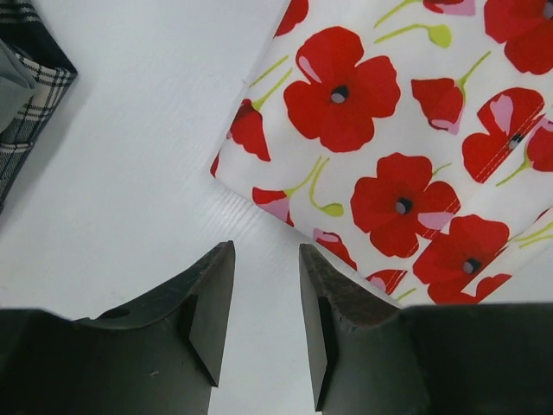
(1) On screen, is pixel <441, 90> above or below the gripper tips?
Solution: Pixel <441, 90> appears above the gripper tips in the picture.
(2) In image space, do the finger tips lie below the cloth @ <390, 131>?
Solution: Yes.
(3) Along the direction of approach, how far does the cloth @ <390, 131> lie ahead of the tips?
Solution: Projected onto the approach axis, the distance from the fingertips to the cloth @ <390, 131> comes to 3.0 in.
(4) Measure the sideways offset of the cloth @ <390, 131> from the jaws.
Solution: The lateral shift required before the jaws line up with the cloth @ <390, 131> is 2.8 in right.
